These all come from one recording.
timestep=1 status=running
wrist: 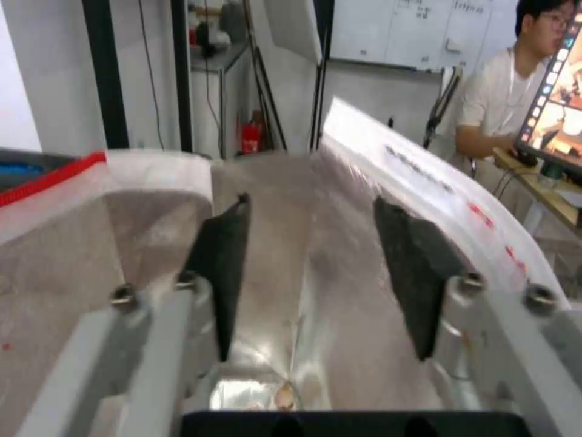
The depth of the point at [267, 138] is 9 ft.
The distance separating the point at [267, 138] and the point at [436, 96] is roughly 5 ft.
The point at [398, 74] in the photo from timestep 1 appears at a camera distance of 9 ft.
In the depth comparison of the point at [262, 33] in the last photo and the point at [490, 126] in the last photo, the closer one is the point at [490, 126] in the last photo.
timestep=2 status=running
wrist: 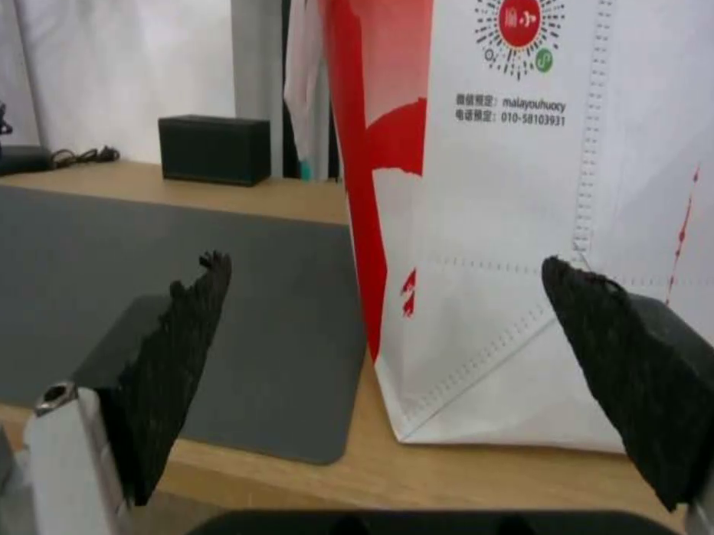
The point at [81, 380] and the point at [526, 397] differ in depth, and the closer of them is the point at [81, 380].
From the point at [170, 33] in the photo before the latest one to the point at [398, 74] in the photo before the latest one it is 7 ft.
